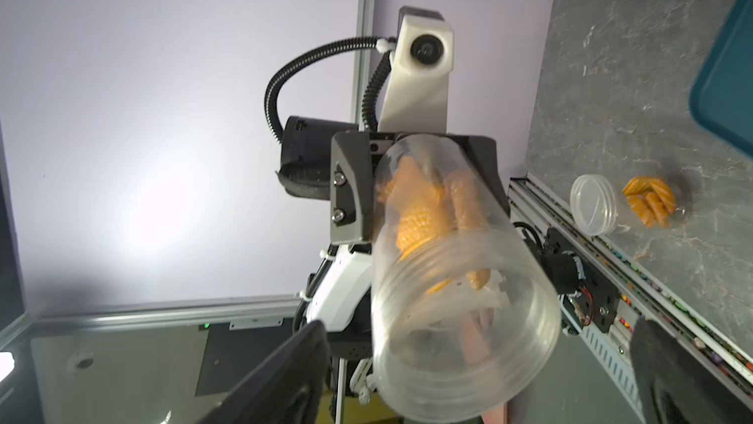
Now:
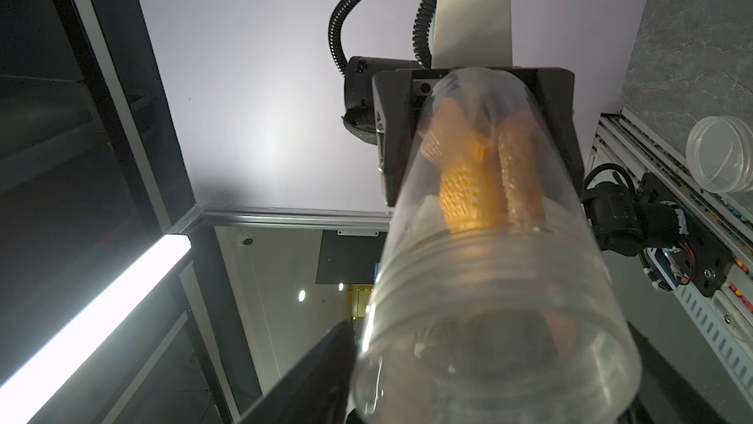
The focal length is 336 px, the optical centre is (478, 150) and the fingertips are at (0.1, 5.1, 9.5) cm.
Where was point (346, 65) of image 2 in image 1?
[282, 126]
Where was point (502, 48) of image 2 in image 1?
[438, 118]
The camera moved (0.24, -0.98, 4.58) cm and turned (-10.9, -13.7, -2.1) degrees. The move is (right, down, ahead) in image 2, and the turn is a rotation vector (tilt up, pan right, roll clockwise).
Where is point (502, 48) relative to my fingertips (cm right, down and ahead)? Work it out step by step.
Match in image 1: (438, 118)
Lens distortion: small, but non-square pixels can throw off triangulation
Estimated depth: about 18.8 cm
Right of the camera: about 1.3 cm
Down from the camera: about -5.3 cm
From the fingertips = (right, down, depth) - fingertips = (1.3, -5.3, 18.8) - (0.1, 5.1, 9.5) = (1.2, -10.4, 9.3) cm
Is that point where the fingertips would close? no
